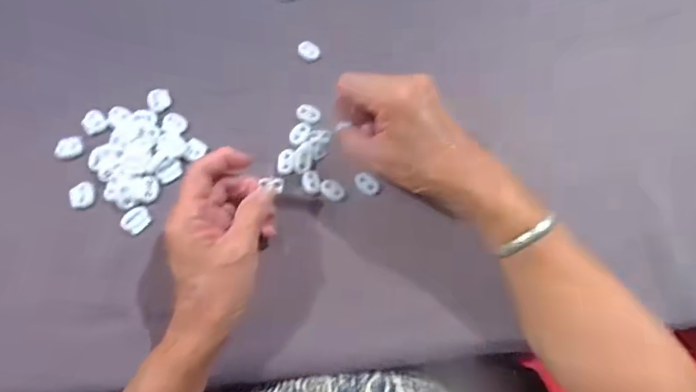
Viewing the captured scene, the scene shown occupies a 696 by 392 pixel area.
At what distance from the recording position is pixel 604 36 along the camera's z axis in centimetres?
59.1

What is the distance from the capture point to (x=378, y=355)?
1.030 ft

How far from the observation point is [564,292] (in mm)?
269

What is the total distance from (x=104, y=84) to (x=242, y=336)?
90.4cm

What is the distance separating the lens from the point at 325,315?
31.6cm

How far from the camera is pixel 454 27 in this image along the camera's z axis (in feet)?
2.201

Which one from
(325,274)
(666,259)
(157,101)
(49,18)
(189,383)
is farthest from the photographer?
(49,18)

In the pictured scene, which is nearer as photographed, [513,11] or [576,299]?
[576,299]

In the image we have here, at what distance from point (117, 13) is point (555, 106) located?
1.049 metres

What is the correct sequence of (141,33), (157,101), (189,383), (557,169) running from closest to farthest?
(189,383)
(157,101)
(557,169)
(141,33)

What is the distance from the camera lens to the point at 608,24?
584mm

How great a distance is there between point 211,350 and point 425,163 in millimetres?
192

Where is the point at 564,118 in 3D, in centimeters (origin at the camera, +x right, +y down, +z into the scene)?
(34.0, -12.2, 63.6)

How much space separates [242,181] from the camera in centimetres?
29.7

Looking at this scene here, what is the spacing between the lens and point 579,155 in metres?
0.623

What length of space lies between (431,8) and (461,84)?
13.6cm

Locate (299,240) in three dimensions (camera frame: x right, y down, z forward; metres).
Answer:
(-0.042, 0.038, 0.334)

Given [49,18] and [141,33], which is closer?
[49,18]

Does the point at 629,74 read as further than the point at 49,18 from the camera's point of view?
No

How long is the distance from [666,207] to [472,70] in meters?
0.341

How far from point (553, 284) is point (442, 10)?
538mm

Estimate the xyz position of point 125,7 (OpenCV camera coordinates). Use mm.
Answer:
(-591, -499, 1022)

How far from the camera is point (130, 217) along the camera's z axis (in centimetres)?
32.6
